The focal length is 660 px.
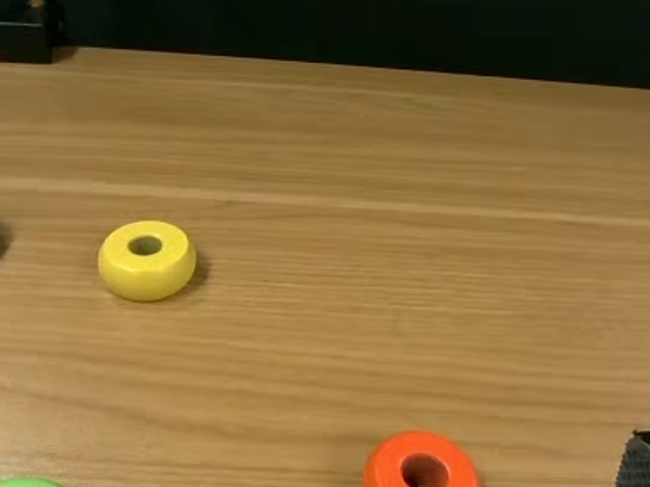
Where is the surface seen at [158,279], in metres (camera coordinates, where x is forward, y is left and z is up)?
(0.321, 0.082, -0.017)

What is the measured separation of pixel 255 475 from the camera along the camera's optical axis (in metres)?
0.26

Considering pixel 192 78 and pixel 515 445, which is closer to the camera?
pixel 515 445

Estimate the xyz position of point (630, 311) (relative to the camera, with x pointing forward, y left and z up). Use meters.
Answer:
(0.359, -0.163, -0.036)

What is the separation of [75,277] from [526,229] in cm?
26.7

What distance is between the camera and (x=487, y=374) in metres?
0.31

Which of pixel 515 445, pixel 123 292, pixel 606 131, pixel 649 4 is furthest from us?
pixel 649 4

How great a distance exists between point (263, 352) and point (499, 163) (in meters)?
0.25

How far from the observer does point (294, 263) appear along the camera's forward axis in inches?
14.35

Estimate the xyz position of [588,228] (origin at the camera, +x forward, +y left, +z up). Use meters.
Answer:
(0.421, -0.165, 0.010)

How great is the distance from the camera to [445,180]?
45.1 cm

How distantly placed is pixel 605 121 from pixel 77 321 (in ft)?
1.48

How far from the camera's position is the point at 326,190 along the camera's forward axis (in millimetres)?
427

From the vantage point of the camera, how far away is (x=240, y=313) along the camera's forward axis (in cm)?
32.9

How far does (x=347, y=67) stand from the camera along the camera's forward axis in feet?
1.96

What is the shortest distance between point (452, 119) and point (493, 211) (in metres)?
0.13

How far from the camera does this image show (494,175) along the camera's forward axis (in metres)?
0.46

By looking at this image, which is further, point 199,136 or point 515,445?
point 199,136

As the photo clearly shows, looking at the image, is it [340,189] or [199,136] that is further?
[199,136]

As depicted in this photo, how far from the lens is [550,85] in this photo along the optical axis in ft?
1.99

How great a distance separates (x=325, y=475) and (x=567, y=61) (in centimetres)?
56.3

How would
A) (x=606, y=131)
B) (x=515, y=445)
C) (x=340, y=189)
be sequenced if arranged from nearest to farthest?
(x=515, y=445) < (x=340, y=189) < (x=606, y=131)

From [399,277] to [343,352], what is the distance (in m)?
0.07
